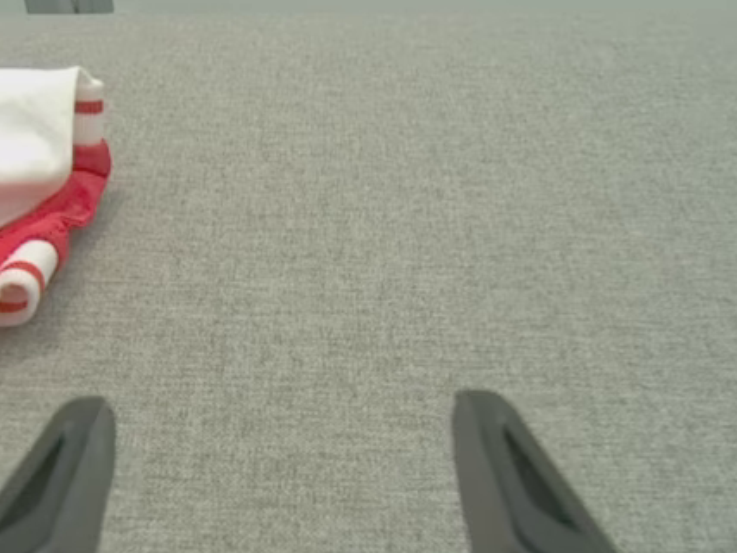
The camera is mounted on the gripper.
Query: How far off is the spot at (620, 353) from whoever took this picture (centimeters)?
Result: The z-distance from the camera to the spot at (620, 353) is 21.0 cm.
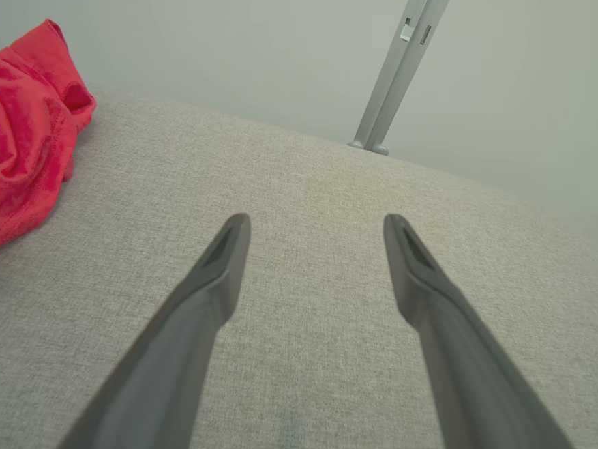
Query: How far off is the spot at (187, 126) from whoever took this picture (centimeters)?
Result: The z-distance from the camera to the spot at (187, 126) is 34.8 cm.
